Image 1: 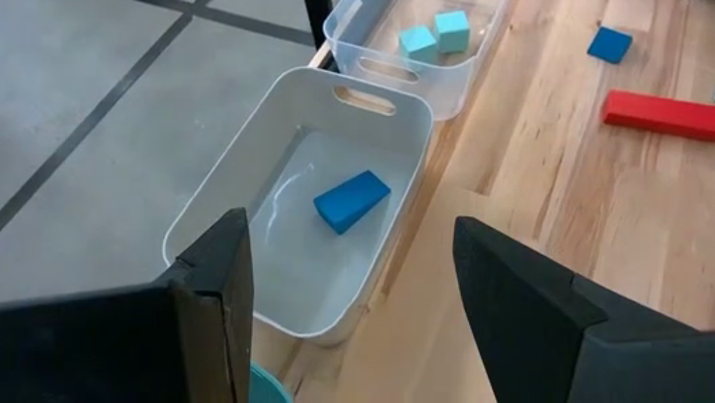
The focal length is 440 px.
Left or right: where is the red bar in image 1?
right
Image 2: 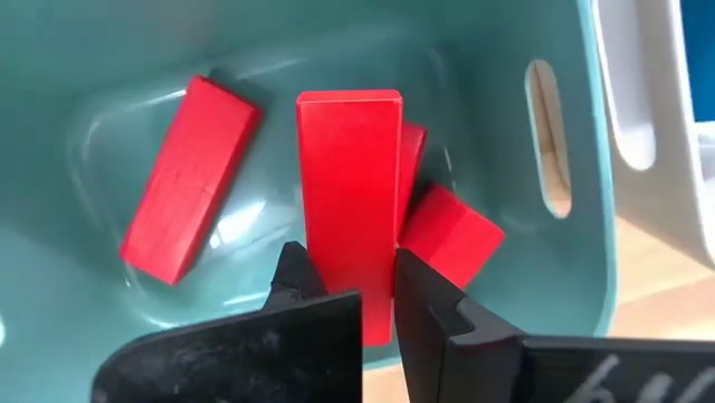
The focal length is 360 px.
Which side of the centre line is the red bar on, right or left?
left
